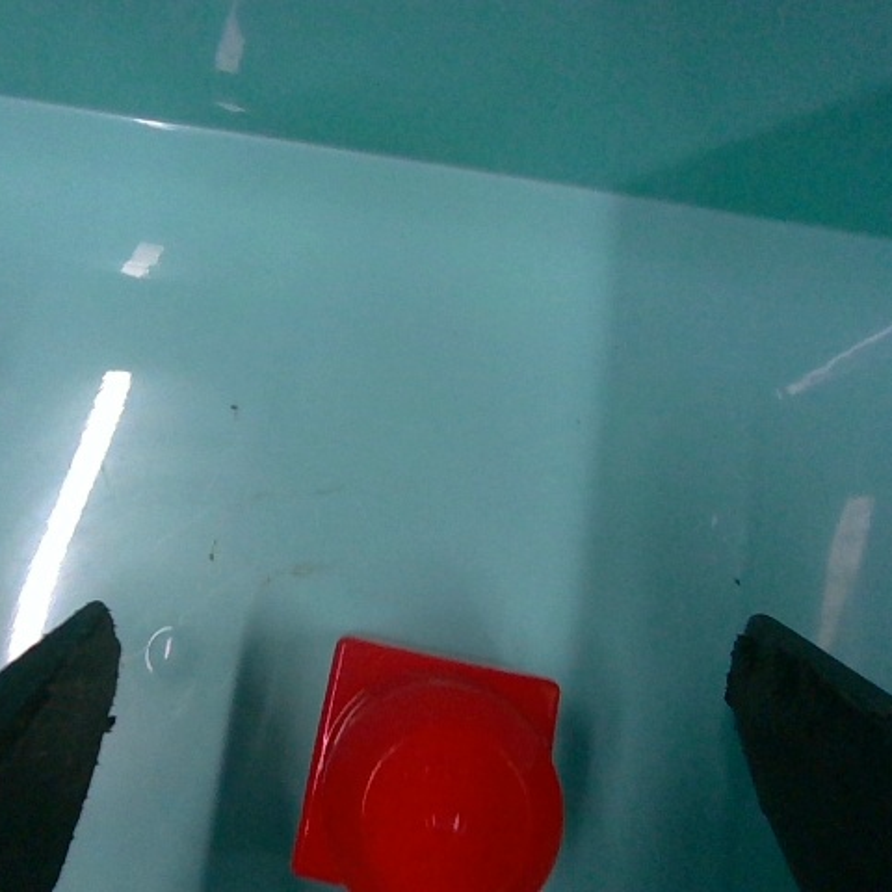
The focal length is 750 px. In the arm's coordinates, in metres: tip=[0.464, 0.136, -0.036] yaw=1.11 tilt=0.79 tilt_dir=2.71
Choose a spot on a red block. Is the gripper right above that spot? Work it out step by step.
Red block: pixel (432, 790)
Where the gripper would land: (415, 632)
Offset right in the image ≈ 0.001 m
Offset up in the image ≈ -0.017 m
Image right, in the arm's axes = (cos(yaw), sin(yaw)) = (cos(1.11), sin(1.11)) = (0.445, 0.896)
Image up, in the arm's axes = (-sin(yaw), cos(yaw)) = (-0.896, 0.445)
Move = offset right × image right + offset up × image up = 0.001 × (0.445, 0.896) + (-0.017) × (-0.896, 0.445) = (0.016, -0.007) m
Goal = tip + move = (0.464, 0.136) + (0.016, -0.007) = (0.480, 0.129) m
Distance to move = √(0.016² + (-0.007)²) = 0.017 m
Lined up (within 0.02 m)? 0.017 < 0.02, so yes
